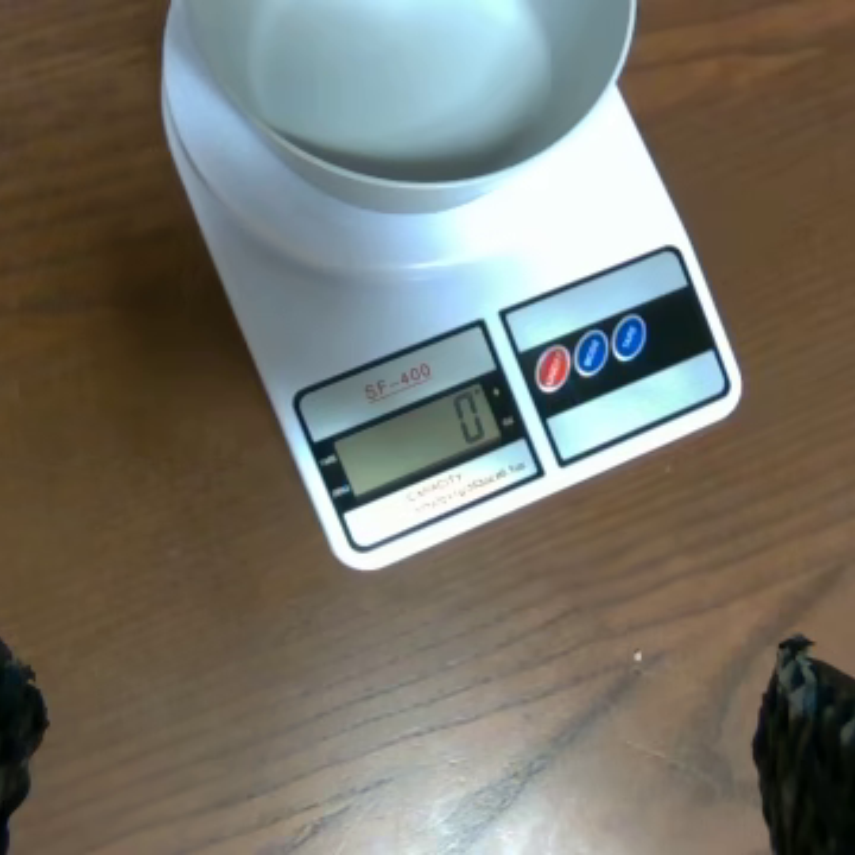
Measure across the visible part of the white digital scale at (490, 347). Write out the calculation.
Real span: about 15.0 cm
Endpoints: (234, 305), (641, 141)
Span in the image = sqrt((641 - 234)^2 + (305 - 141)^2) = 439 px
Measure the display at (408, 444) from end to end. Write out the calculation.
Real span: about 5.0 cm
Endpoints: (346, 469), (489, 412)
Span in the image = sqrt((489 - 346)^2 + (469 - 412)^2) = 154 px
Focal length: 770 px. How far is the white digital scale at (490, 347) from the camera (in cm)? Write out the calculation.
Depth = focal length * real span / span in the image = 770 * 15.0 / 439 = 26.3 cm
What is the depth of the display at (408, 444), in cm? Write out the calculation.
Depth = focal length * real span / span in the image = 770 * 5.0 / 154 = 25.0 cm
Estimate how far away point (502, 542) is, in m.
0.264
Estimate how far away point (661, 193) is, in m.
0.264
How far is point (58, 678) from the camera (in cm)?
24.5
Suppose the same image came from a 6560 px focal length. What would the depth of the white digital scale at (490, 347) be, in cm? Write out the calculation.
Depth = focal length * real span / span in the image = 6560 * 15.0 / 439 = 224.1 cm
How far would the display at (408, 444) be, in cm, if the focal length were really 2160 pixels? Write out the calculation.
Depth = focal length * real span / span in the image = 2160 * 5.0 / 154 = 70.1 cm
